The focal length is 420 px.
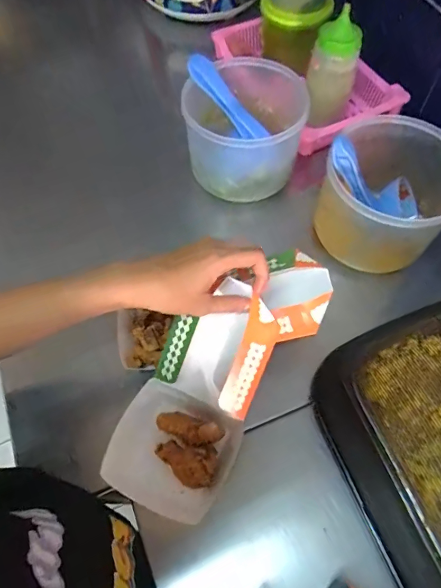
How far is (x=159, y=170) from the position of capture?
1.965 m

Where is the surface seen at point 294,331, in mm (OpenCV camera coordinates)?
(80, 41, 456)

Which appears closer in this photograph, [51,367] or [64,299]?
[64,299]

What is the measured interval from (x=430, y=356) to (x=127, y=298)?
34.8 centimetres

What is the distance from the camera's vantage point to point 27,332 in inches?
14.58

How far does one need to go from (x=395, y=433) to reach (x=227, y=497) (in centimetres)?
19.6

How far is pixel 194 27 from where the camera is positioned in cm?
86.1

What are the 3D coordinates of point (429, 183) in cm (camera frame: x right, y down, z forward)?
(29.1, -15.4, 58.7)

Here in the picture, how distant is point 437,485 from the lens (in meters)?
0.432

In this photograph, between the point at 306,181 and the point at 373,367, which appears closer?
the point at 373,367

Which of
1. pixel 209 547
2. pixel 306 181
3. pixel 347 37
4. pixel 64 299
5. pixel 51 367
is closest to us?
pixel 64 299

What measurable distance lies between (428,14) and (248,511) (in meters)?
0.735

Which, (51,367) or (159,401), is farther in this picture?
(51,367)

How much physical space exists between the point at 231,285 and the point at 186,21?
0.695m

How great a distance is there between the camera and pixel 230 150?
21.36 inches

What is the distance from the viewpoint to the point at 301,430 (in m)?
0.489

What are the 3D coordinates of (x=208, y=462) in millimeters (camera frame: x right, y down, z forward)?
(-13, 179, 448)

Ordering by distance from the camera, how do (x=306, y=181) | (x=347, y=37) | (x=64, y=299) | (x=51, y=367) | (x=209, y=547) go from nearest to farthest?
(x=64, y=299), (x=209, y=547), (x=51, y=367), (x=347, y=37), (x=306, y=181)

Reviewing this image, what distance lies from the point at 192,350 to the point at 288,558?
232mm

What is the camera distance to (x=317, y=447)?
48.0 centimetres

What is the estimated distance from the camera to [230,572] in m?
0.431

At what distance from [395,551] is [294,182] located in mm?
537

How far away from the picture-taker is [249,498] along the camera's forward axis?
1.534 feet
